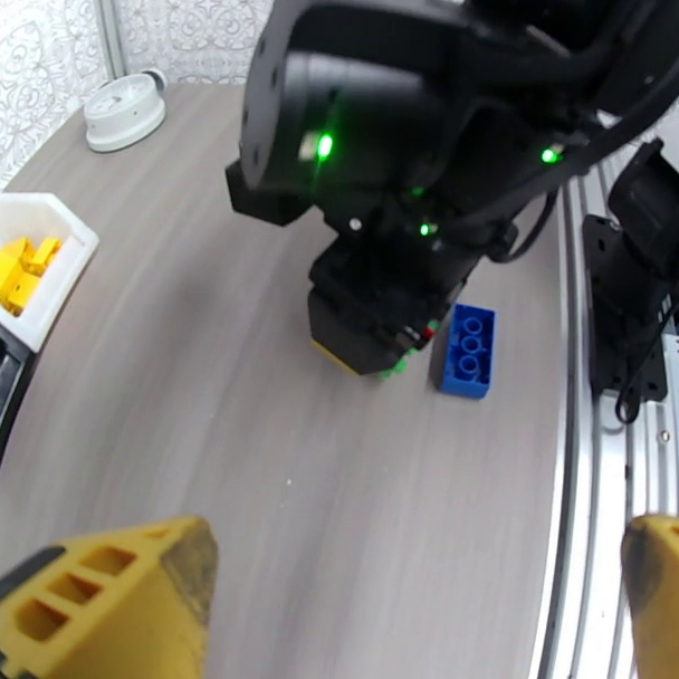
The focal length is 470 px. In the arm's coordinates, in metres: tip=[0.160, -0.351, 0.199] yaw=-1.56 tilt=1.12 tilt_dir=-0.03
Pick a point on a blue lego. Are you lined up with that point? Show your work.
Blue lego: pixel (466, 351)
Where the gripper would land if lowered straight down: (384, 594)
Gap right in the image ≈ 0.052 m
Gap up in the image ≈ 0.159 m
Image right, in the arm's axes = (cos(yaw), sin(yaw)) = (cos(-1.56), sin(-1.56)) = (0.011, -1.000)
Image up, in the arm's axes = (-sin(yaw), cos(yaw)) = (1.000, 0.011)
Move = gap right · image right + gap up · image up = 0.052 · (0.011, -1.000) + 0.159 · (1.000, 0.011) = (0.160, -0.050) m
New position = tip + move = (0.160, -0.351) + (0.160, -0.050) = (0.320, -0.401) m
Distance to move = √(0.160² + (-0.050)²) = 0.168 m
Lined up (within 0.02 m)? 0.168 ≥ 0.02, so no
